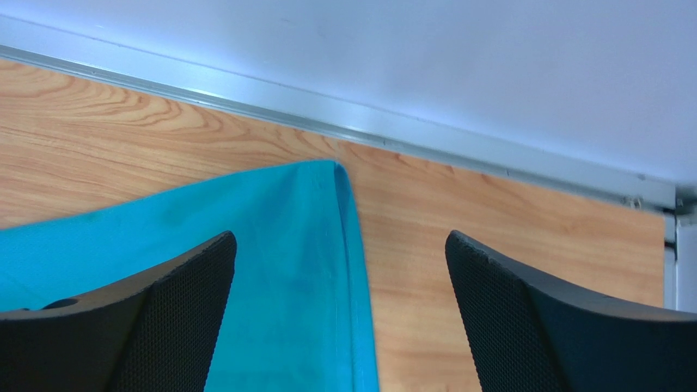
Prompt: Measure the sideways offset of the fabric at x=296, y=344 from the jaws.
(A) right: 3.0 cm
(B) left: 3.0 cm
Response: (B)

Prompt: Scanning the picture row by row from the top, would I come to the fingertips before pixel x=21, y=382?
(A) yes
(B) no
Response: (A)

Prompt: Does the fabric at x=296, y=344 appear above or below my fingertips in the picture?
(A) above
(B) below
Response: (B)

